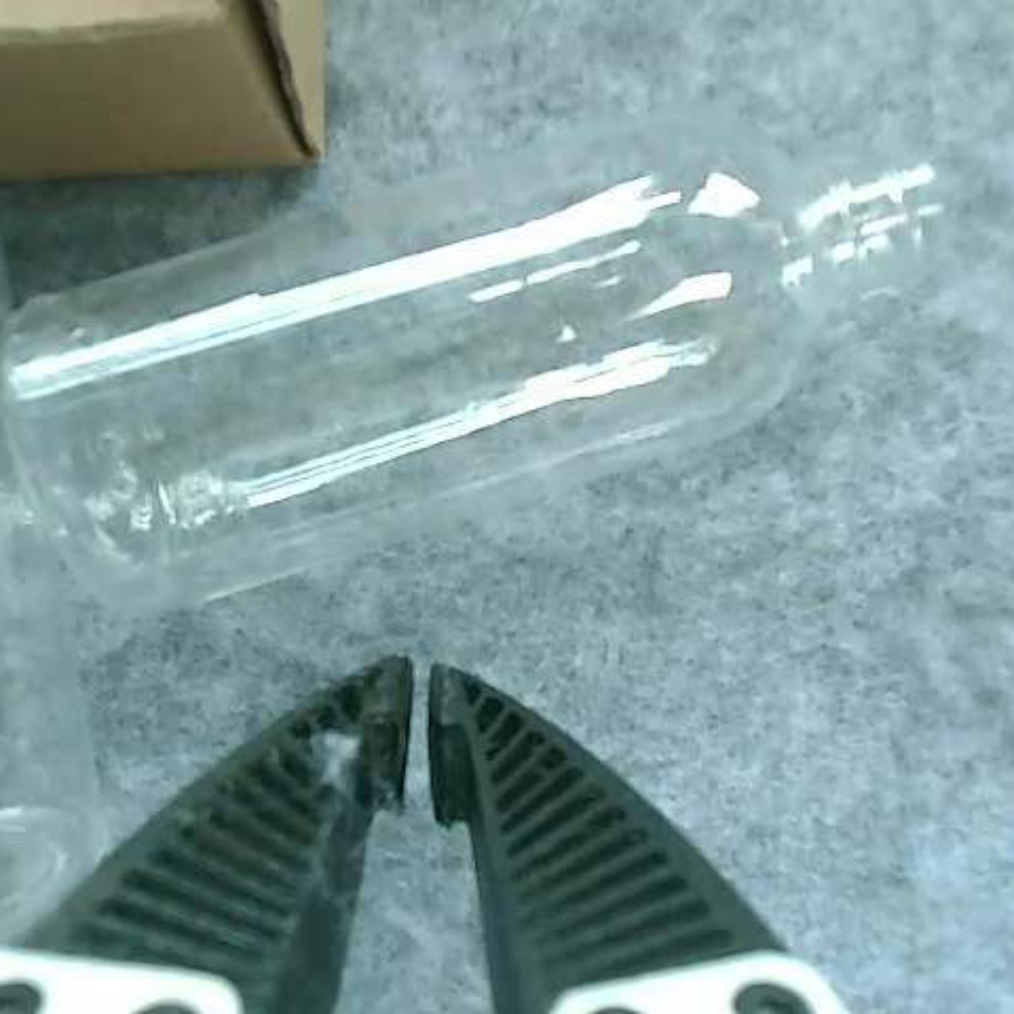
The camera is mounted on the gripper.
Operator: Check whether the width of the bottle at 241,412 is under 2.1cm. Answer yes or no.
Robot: No
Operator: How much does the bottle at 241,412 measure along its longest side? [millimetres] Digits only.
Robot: 140
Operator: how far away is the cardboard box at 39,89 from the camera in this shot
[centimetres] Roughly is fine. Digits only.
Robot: 12
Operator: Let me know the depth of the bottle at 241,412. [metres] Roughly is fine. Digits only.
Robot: 0.14
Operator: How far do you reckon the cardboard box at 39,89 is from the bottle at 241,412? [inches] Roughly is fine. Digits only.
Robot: 2
